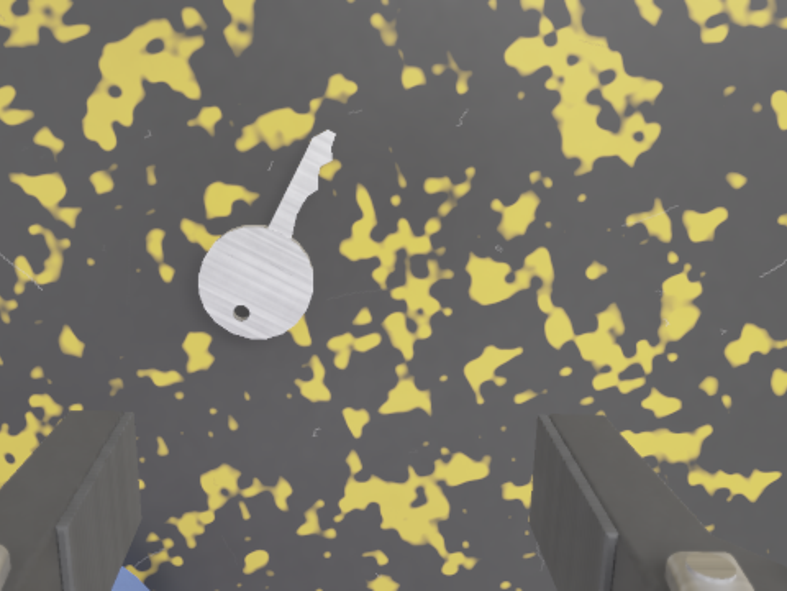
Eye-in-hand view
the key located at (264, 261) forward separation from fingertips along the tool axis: 65 mm.
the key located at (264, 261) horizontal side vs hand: Left.
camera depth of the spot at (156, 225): 186 mm.
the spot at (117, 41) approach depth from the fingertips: 69 mm.
